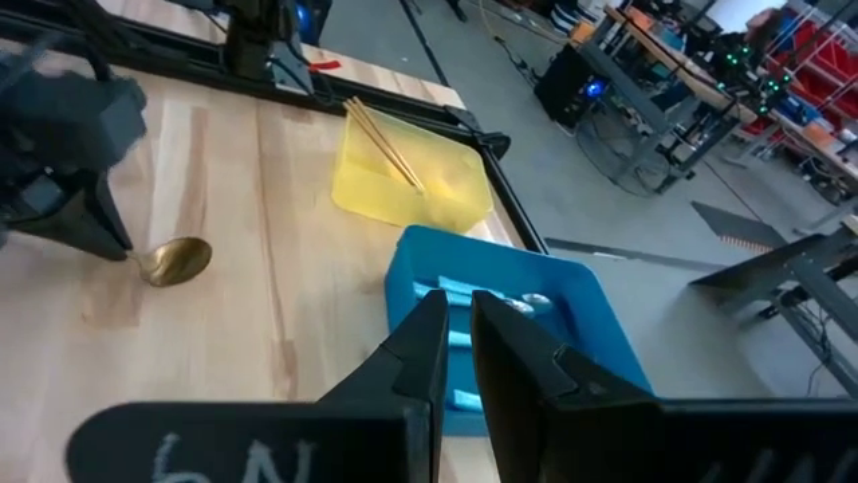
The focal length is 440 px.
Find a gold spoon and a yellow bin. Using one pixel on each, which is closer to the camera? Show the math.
Gold spoon: at (177, 260), depth ≈ 36.2 cm
Yellow bin: at (373, 192), depth ≈ 47.9 cm
Depths: 36.2 < 47.9
Answer: gold spoon
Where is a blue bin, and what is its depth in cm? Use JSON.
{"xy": [504, 269], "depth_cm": 49.6}
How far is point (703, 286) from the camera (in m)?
2.722
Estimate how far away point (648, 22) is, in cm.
337.7
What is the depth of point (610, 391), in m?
0.061
